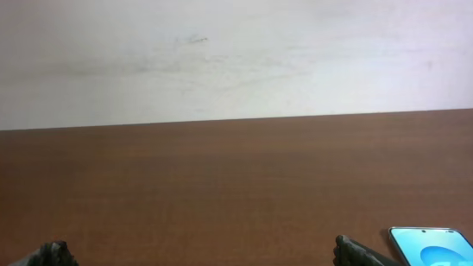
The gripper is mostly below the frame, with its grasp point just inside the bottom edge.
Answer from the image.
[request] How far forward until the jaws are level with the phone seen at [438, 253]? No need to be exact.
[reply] About 13 centimetres
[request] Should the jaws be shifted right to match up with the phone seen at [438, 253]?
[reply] Yes
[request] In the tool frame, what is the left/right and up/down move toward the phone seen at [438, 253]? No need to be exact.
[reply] Right 23 centimetres, down 14 centimetres
